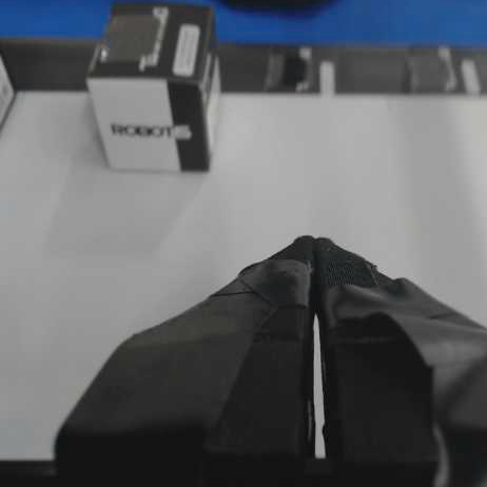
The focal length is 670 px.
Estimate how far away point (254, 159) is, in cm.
32.8
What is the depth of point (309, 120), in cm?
34.8
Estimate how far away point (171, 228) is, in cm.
29.8
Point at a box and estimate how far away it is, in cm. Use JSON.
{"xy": [153, 88], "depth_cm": 27.9}
